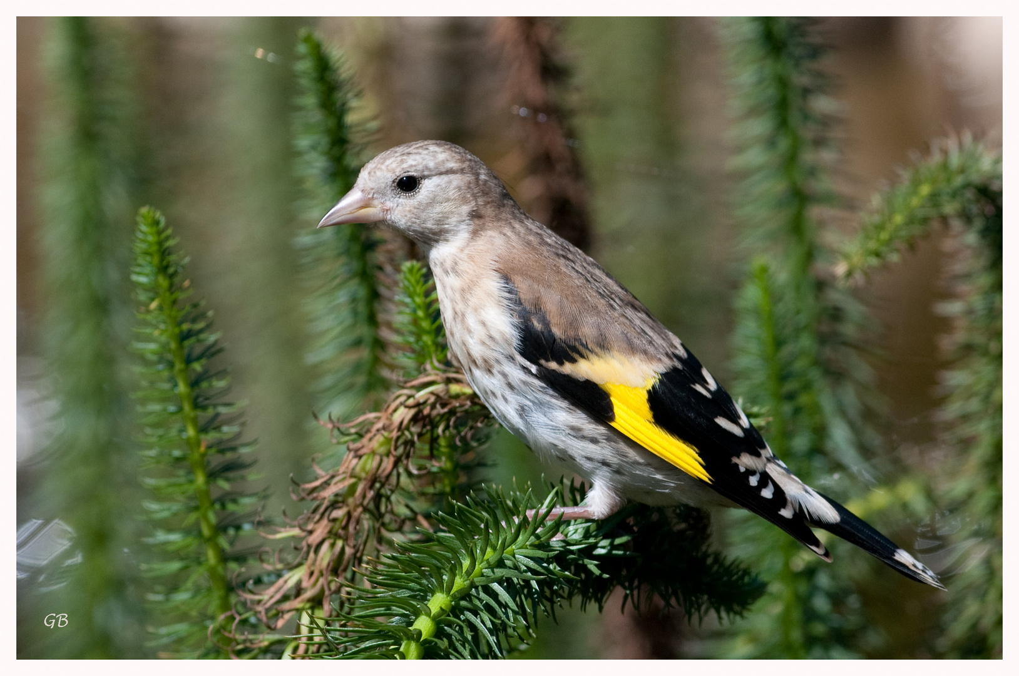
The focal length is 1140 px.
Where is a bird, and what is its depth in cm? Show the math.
Position in the image: (583, 360)
Edges: (364, 166), (939, 584)
Span in pixels = √((939 - 364)² + (584 - 166)²) = 711 px
Real span ≈ 12.0 cm
Distance = focal length · real span / span in pixels = 1140 · 12.0 / 711 = 19.2 cm
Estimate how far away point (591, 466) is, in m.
0.192
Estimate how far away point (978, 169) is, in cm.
20.4
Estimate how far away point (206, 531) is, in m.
0.178
